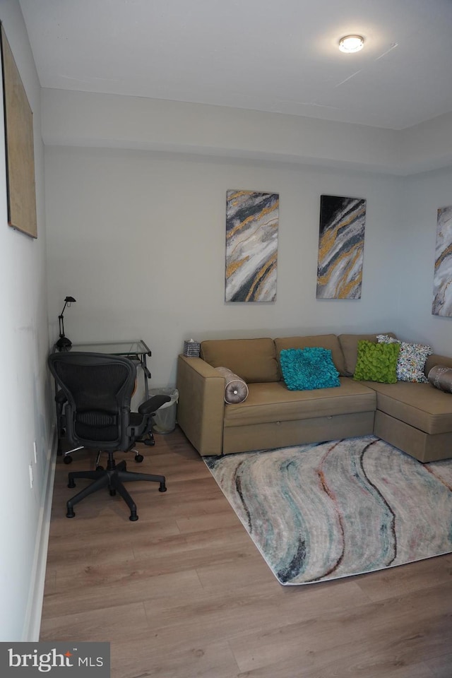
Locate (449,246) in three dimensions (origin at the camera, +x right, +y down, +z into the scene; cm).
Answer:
(208, -86, 432)

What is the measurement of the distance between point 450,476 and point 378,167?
2770 mm

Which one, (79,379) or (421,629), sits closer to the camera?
(421,629)

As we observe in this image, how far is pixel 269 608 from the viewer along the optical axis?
2102 mm

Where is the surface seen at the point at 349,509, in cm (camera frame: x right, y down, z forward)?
(78, 107, 292)

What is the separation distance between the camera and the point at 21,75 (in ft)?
7.36

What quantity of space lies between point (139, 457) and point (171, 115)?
264 centimetres

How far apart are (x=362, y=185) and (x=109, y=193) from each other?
8.32ft

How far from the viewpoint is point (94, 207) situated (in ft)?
12.8

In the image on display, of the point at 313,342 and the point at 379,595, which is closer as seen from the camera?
the point at 379,595

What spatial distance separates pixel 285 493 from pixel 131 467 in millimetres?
1146

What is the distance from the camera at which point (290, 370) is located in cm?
407

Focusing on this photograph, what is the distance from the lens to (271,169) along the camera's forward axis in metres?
4.37

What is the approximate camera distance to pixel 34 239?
8.83 ft

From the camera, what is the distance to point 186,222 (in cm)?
418

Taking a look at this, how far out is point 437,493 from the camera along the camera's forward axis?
3.13 m

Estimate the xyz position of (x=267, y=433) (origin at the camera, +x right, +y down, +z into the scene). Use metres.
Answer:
(0.33, 0.77, 3.76)

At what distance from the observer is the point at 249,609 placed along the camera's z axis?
82.4 inches

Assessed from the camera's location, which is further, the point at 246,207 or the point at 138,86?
the point at 246,207

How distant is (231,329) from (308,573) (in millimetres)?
2522

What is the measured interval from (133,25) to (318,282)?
2.86 m

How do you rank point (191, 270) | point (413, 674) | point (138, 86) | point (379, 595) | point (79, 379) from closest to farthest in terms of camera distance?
point (413, 674), point (379, 595), point (79, 379), point (138, 86), point (191, 270)

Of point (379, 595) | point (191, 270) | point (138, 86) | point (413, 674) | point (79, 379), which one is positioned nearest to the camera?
point (413, 674)
